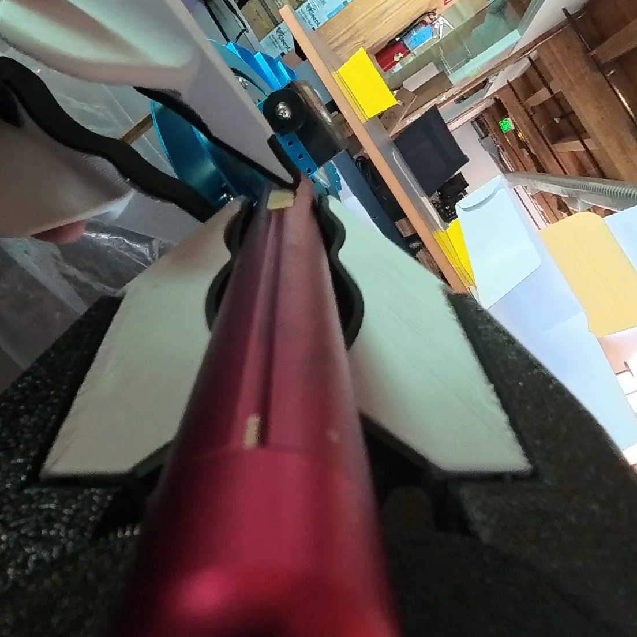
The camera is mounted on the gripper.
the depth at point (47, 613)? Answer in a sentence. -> From where the picture was taken, point (47, 613) is about 5.0 centimetres away.
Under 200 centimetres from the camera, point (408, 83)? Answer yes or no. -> No
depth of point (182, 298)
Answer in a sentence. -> The camera sees point (182, 298) at a depth of 9.2 centimetres.
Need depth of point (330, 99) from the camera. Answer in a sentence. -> In camera coordinates, point (330, 99) has a depth of 126.7 centimetres.
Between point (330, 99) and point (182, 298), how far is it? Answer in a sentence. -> The distance of point (182, 298) from point (330, 99) is about 134.0 centimetres.
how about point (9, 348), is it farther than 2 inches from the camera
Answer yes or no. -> Yes
